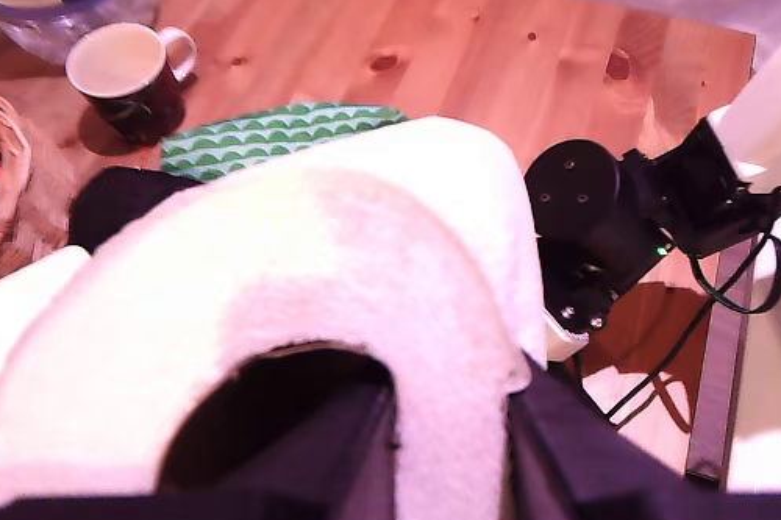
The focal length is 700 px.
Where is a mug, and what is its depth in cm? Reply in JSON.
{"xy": [121, 67], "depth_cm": 62.0}
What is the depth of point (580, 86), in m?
0.683
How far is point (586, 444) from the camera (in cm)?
8.9
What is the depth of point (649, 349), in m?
0.546
